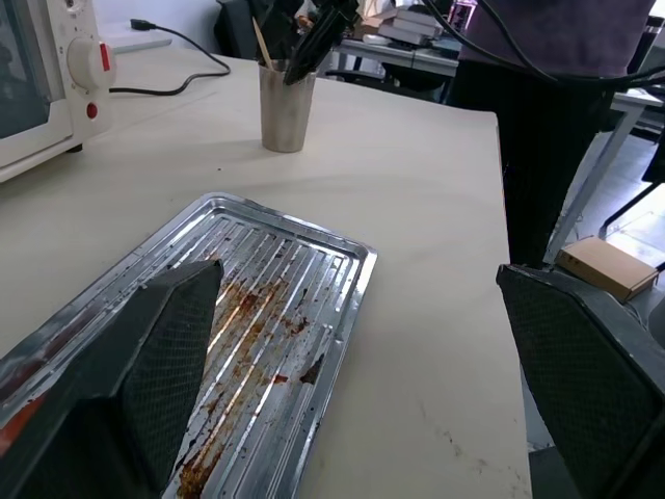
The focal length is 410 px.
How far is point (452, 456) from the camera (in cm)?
18.8
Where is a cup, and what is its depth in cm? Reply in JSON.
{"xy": [285, 103], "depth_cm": 42.4}
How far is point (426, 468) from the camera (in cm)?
18.2
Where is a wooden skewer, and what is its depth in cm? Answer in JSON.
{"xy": [260, 36], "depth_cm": 38.3}
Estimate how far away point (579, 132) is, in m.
0.864
